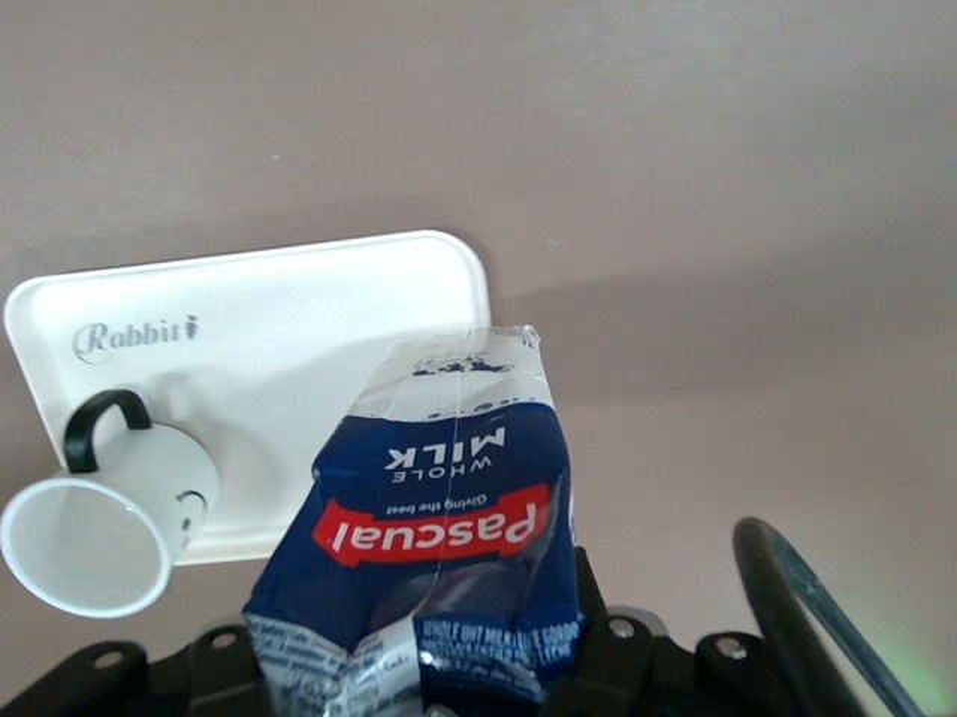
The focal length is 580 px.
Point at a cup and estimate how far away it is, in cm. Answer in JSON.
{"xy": [94, 537], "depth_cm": 37.9}
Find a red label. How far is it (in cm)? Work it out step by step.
Pixel: (356, 538)
Edge pixels: (313, 535), (547, 518)
Span in pixels = √((547 − 313)² + (535 − 518)²) = 235 px
True span ≈ 5.2 cm
Depth = focal length × true span ÷ span in pixels = 580 × 5.2 ÷ 235 = 12.8 cm
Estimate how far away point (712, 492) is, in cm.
42.1
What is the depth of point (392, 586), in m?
0.112
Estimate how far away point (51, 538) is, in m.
0.355
